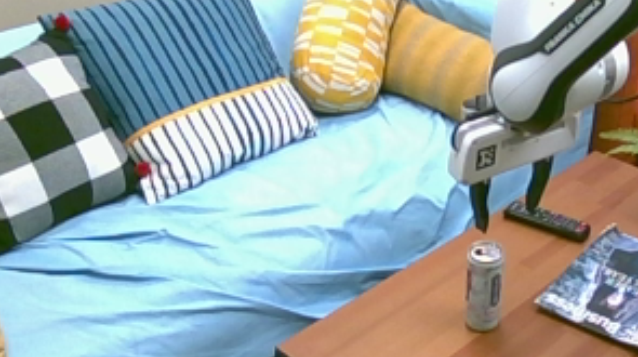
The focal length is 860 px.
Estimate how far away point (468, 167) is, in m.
1.090
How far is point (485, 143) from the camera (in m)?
1.086
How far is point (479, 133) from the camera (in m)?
1.072
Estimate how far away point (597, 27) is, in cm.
84.1
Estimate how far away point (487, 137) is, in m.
1.081
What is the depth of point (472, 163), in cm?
109.1
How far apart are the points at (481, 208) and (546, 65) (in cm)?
31.0
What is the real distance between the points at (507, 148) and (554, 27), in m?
0.261
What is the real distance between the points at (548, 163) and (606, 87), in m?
0.226
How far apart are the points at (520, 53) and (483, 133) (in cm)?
17.7
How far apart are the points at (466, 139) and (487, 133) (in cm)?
2.9
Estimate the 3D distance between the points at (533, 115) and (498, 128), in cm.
16.2
